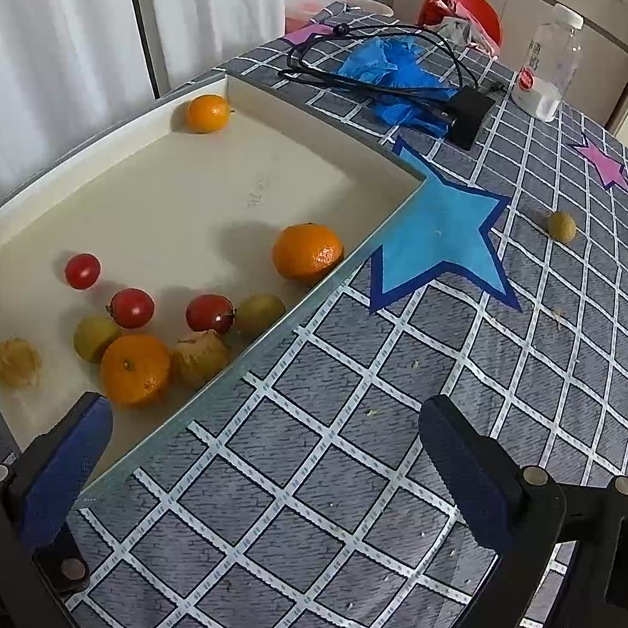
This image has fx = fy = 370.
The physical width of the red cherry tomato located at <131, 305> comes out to 2 centimeters.
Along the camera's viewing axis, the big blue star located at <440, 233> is 24 centimeters out.
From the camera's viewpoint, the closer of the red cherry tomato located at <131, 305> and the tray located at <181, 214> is the red cherry tomato.
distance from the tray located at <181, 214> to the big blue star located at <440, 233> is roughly 18 centimeters
